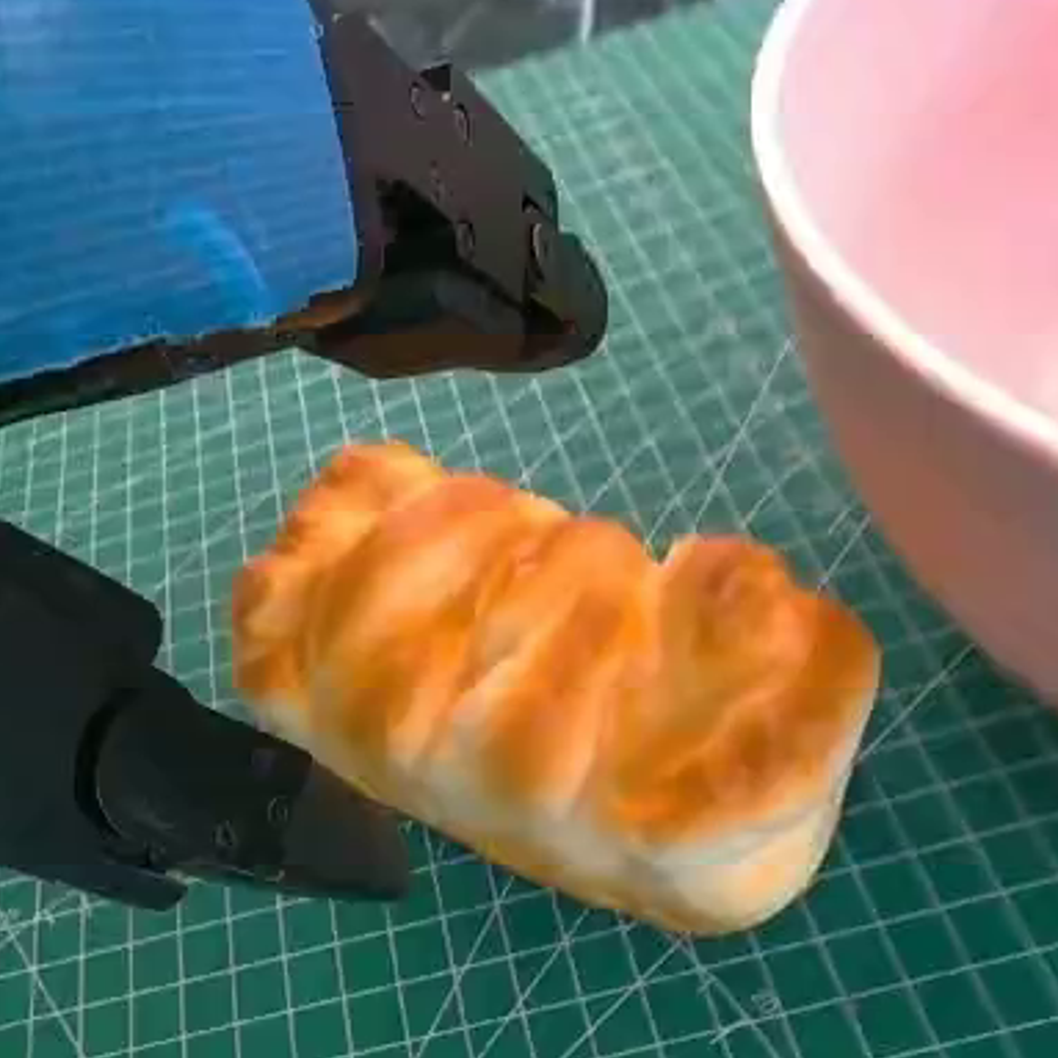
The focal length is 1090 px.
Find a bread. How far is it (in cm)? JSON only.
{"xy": [628, 725], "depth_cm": 15.5}
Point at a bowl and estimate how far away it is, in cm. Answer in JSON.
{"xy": [1009, 136], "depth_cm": 19.7}
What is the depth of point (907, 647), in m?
0.20
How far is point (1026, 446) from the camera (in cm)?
10.3
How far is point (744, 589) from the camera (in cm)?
15.9
